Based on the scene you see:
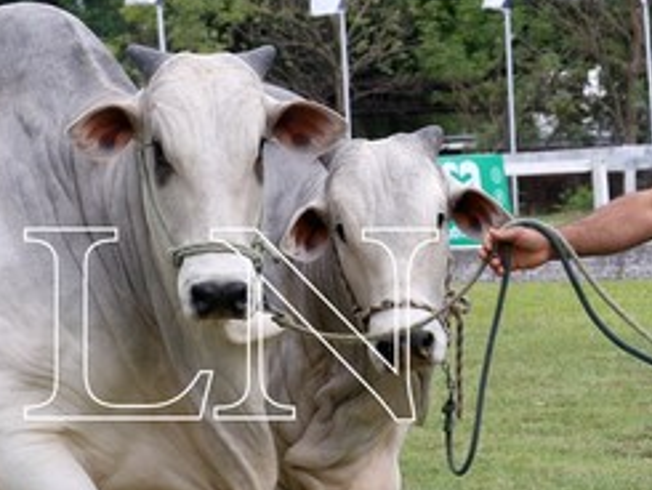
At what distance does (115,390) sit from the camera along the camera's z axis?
5.37 metres

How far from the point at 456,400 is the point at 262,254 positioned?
116 cm

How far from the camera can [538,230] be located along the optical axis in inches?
219

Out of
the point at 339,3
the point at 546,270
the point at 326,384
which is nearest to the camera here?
the point at 326,384

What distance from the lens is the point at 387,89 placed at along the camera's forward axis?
44.1 meters

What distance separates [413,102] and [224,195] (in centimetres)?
4045

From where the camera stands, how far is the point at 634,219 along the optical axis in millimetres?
5611

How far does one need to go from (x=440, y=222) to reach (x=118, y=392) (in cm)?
100

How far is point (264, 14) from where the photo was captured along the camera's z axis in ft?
135

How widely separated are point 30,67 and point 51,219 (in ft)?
1.72

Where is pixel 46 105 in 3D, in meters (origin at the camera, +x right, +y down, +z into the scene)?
(-0.76, -0.38, 5.75)

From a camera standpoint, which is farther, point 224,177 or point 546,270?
point 546,270

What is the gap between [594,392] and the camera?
1275 centimetres

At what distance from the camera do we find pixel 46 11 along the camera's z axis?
596 centimetres

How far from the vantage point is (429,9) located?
43.6 meters

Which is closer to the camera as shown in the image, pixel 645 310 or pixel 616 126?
pixel 645 310

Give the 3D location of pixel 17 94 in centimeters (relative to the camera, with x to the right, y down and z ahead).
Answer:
(-85, -41, 581)

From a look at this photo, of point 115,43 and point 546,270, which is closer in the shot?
point 546,270

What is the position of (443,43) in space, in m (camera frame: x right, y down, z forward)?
(2.39, -4.10, 43.53)

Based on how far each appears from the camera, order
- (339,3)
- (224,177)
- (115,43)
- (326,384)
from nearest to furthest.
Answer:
(224,177), (326,384), (339,3), (115,43)

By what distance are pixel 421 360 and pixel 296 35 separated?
36550 mm

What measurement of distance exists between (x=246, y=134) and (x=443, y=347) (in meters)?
0.81

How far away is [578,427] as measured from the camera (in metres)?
11.4
